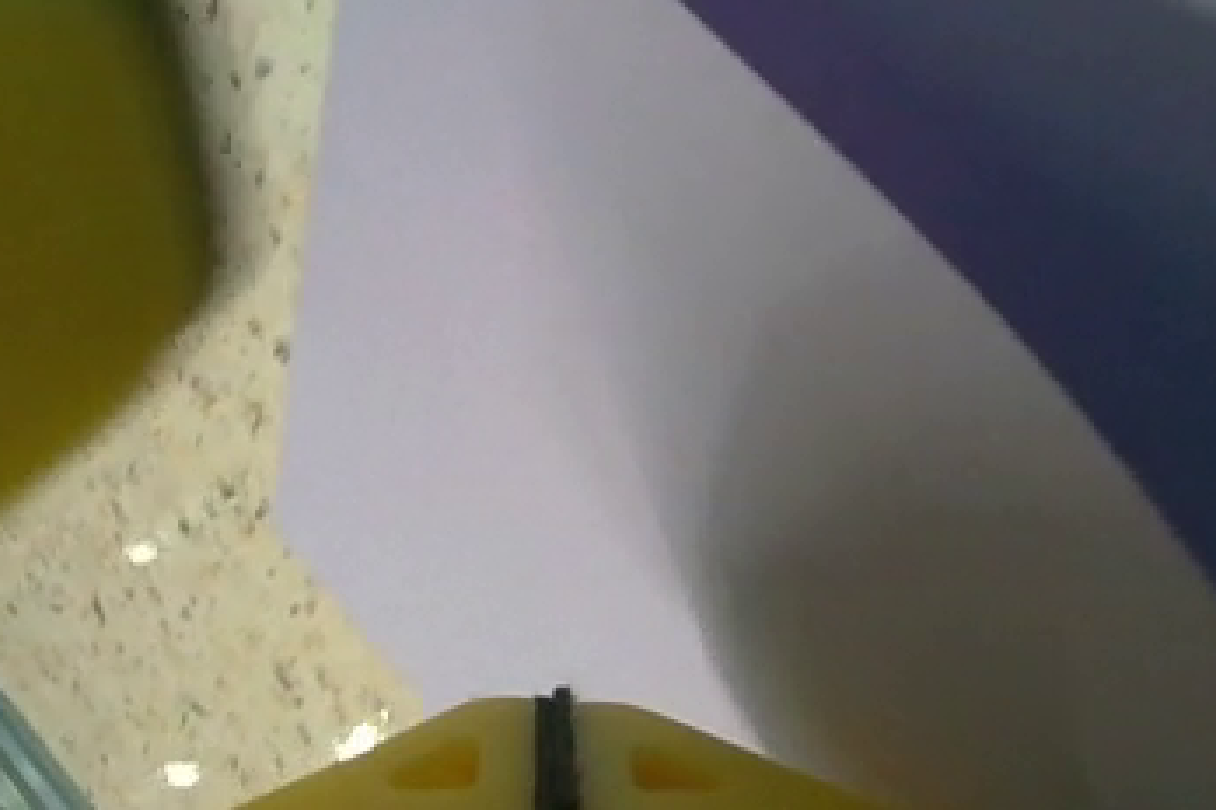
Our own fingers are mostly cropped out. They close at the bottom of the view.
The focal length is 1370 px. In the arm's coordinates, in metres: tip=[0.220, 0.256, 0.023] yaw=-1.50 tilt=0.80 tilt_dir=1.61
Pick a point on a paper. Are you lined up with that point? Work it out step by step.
Paper: at (990, 120)
Spot straight below the gripper: (715, 656)
Offset right in the picture ~ 0.017 m
Offset up in the picture ~ 0.047 m
Picture right, in the arm's axes = (cos(yaw), sin(yaw)) = (cos(-1.50), sin(-1.50)) = (0.071, -0.997)
Picture up, in the arm's axes = (-sin(yaw), cos(yaw)) = (0.997, 0.071)
Move = offset right * picture right + offset up * picture up = 0.017 * (0.071, -0.997) + 0.047 * (0.997, 0.071) = (0.048, -0.014) m
Target = tip + move = (0.220, 0.256) + (0.048, -0.014) = (0.268, 0.242) m
Distance to move = sqrt(0.048**2 + (-0.014)**2) = 0.050 m
Lined up (within 0.02 m)? 0.050 >= 0.02, so no
